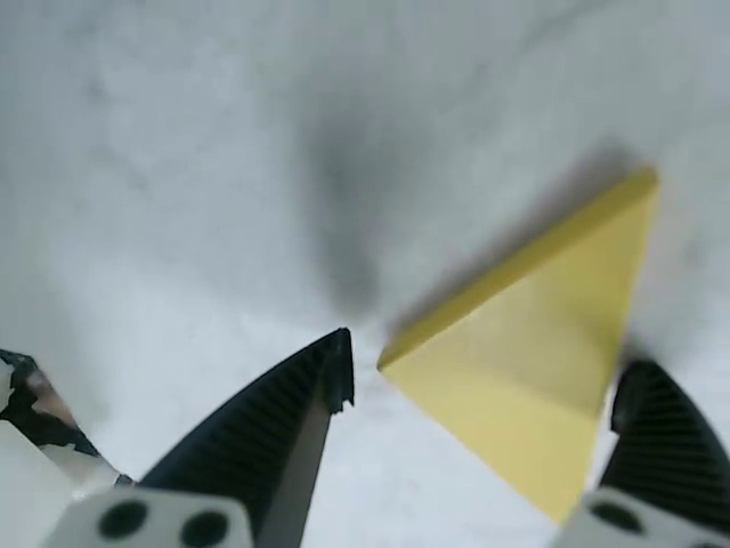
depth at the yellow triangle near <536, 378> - 11cm
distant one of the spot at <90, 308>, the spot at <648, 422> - the spot at <90, 308>
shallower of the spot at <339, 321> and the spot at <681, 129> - the spot at <681, 129>
